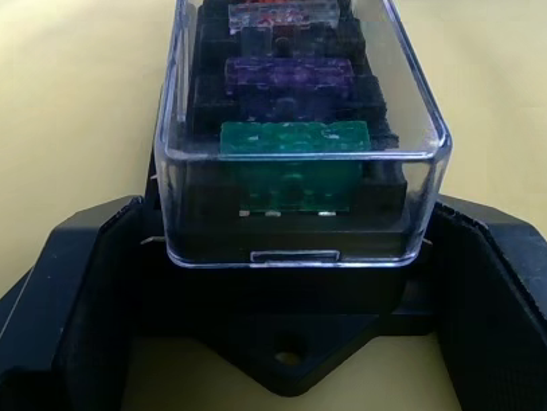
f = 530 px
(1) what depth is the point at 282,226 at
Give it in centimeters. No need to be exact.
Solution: 8cm.
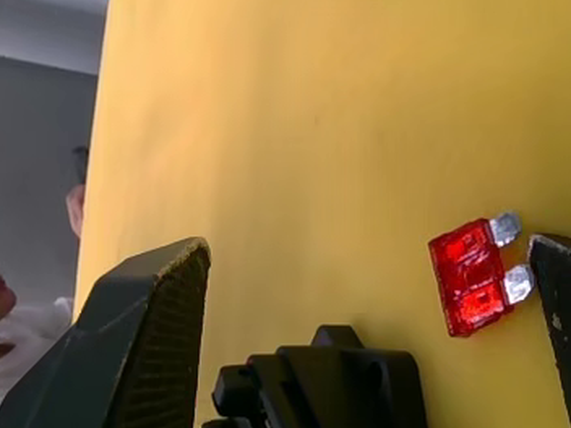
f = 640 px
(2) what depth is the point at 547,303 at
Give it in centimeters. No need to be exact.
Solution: 10cm.
